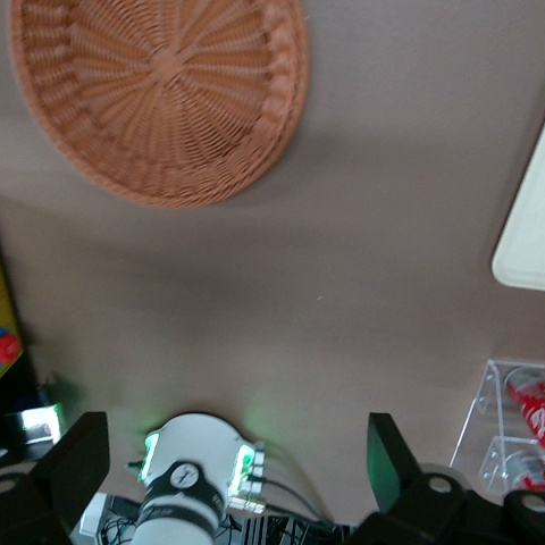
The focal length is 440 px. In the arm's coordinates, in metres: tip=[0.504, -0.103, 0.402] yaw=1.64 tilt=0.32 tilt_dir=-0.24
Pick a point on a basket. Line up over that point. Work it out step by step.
Basket: at (157, 91)
Spot straight below the gripper: (295, 167)
Offset right in the picture ≈ -0.152 m
Offset up in the picture ≈ 0.086 m
Picture right, in the arm's axes = (cos(yaw), sin(yaw)) = (cos(1.64), sin(1.64)) = (-0.069, 0.998)
Picture up, in the arm's axes = (-sin(yaw), cos(yaw)) = (-0.998, -0.069)
Move = offset right × picture right + offset up × picture up = -0.152 × (-0.069, 0.998) + 0.086 × (-0.998, -0.069) = (-0.075, -0.158) m
New position = tip + move = (0.504, -0.103) + (-0.075, -0.158) = (0.429, -0.261) m
Length of the move = √((-0.075)² + (-0.158)²) = 0.175 m
Lined up before moving (within 0.02 m)? 0.175 ≥ 0.02, so no
